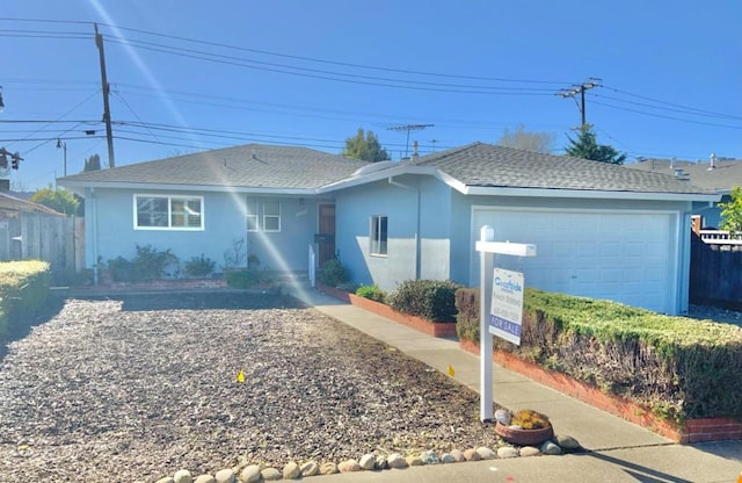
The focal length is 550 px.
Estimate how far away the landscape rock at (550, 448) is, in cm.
465.8
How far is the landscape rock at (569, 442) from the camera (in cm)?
472.3
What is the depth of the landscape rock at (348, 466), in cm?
427.0
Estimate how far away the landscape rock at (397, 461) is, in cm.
435.2
